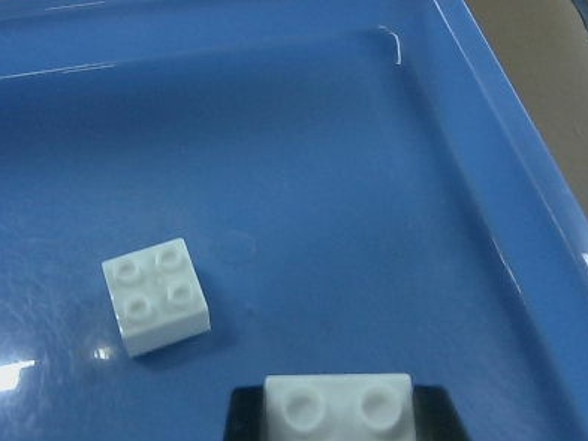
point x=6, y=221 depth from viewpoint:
11.5 inches.
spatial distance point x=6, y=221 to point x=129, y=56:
4.1 inches.
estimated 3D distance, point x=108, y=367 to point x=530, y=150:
7.3 inches.
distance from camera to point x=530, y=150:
11.2 inches.
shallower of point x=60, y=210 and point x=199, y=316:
Point x=199, y=316.
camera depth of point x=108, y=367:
10.2 inches.
